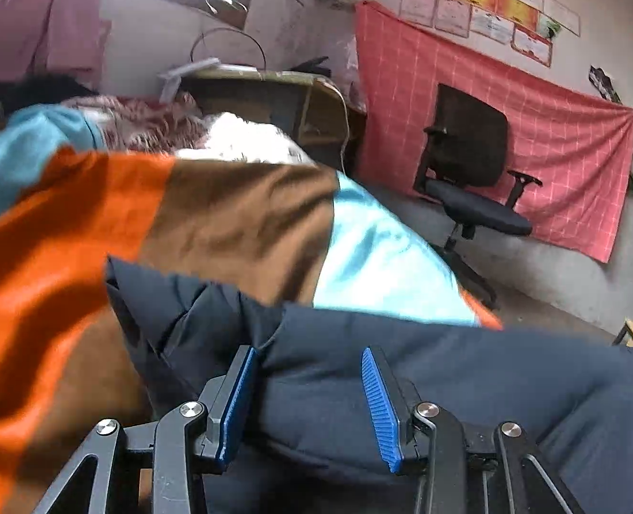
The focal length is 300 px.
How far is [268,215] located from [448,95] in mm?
1372

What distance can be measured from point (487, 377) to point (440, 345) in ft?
0.115

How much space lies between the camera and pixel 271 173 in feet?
0.873

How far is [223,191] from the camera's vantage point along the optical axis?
252 millimetres

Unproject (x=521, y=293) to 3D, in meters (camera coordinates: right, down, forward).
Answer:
(1.331, 0.210, 1.560)

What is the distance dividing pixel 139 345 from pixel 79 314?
86 mm

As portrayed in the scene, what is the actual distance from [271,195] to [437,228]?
4.963ft

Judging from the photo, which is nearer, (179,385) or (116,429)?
(116,429)

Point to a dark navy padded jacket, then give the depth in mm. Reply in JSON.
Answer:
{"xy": [473, 377], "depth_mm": 133}

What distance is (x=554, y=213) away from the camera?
1313 mm

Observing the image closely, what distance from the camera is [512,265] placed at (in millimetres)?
1533

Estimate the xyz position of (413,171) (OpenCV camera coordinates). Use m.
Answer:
(0.519, -0.462, 1.478)

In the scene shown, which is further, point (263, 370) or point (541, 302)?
point (541, 302)

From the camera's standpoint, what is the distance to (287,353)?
0.418ft

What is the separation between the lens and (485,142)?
1.206 meters

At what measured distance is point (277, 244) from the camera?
0.233m

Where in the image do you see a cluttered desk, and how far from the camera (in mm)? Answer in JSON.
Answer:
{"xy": [268, 95], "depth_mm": 560}

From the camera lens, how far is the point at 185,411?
69 millimetres

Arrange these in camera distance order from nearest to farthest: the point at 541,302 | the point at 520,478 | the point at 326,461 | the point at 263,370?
1. the point at 520,478
2. the point at 326,461
3. the point at 263,370
4. the point at 541,302
